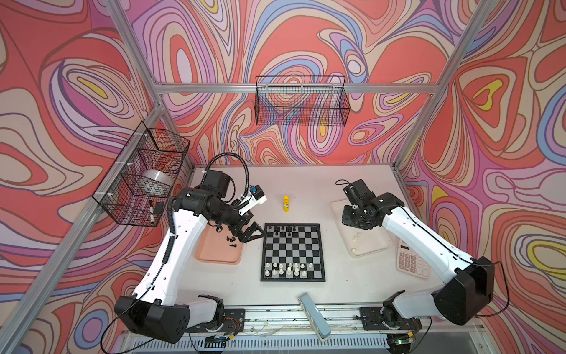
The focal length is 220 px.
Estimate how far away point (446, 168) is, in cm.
89.9
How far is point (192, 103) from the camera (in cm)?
98.2
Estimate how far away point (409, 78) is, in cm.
92.3
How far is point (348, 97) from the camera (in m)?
0.990
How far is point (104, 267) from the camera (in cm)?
66.9
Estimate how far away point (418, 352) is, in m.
0.696
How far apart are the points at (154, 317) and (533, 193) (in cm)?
94.1
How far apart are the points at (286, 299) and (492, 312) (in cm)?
67.9
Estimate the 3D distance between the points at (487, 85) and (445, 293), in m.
0.717
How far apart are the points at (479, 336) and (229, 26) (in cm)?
137.8
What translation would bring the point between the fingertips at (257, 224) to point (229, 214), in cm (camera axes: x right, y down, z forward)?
-6.3, -4.9, -11.2
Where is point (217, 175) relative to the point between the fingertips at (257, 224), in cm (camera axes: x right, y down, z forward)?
-8.7, -15.4, -13.7
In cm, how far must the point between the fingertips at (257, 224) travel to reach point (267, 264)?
23.4
